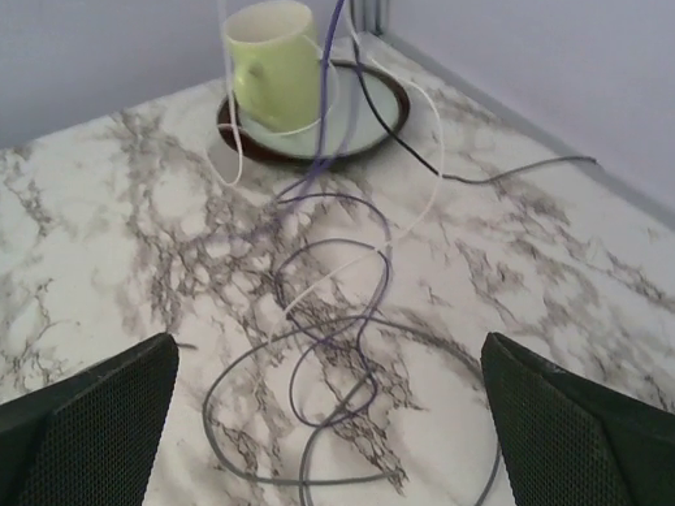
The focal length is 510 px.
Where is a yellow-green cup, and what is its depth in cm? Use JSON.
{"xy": [288, 51], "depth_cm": 44.4}
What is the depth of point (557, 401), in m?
0.102
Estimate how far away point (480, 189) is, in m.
0.480
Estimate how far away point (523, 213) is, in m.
0.456
